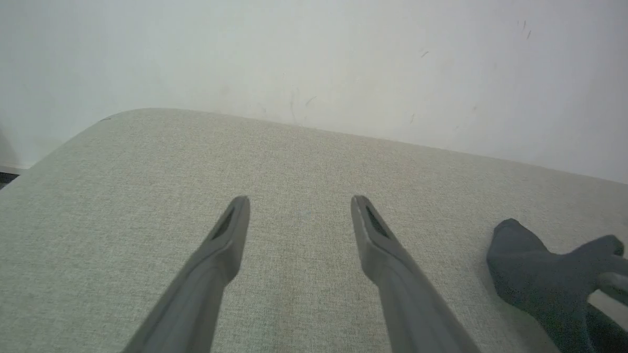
(1) Give an estimate of the distance between the point at column 556, row 66 and the point at column 33, row 39. [centimetres] Format: JSON
Solution: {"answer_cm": 104.7}
(2) For this image, determine the depth of the point at column 169, row 85. [centimetres] Format: JSON
Solution: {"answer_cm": 53.0}
(3) i need the depth for the point at column 167, row 38
[centimetres] Format: JSON
Solution: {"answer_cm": 47.2}
(4) What depth does the camera see the point at column 234, row 10 at (centimetres)? Format: JSON
Solution: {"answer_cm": 44.3}
